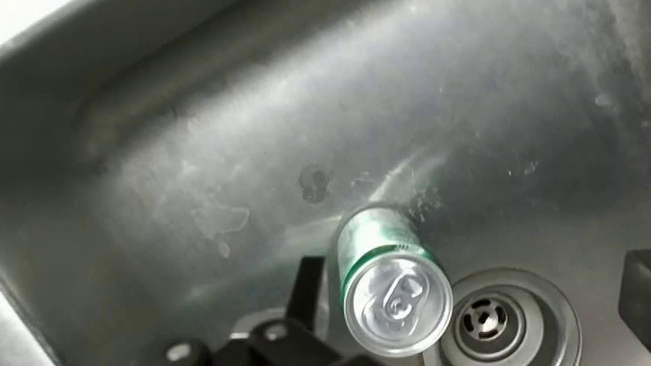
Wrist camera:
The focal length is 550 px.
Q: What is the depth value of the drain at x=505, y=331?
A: The depth is 380 millimeters.
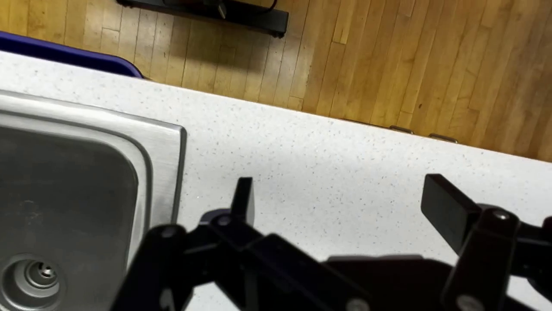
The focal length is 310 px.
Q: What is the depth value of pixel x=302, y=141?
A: The depth is 385 millimeters.
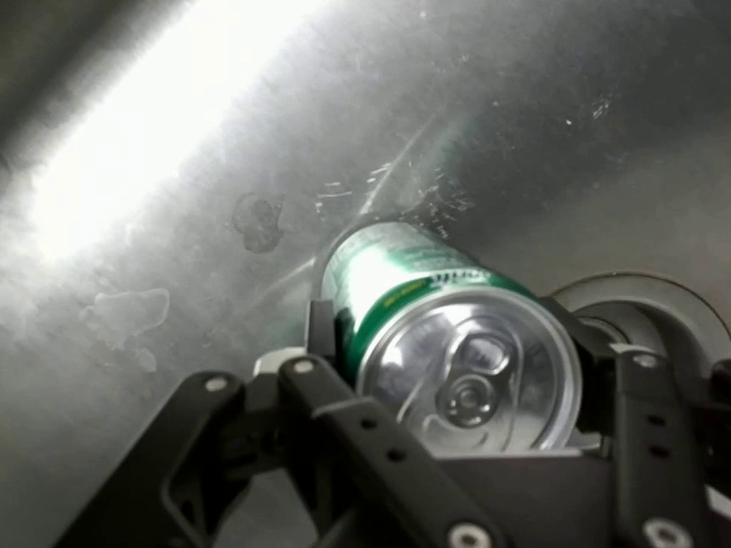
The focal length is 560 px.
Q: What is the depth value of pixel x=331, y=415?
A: The depth is 96 millimeters.
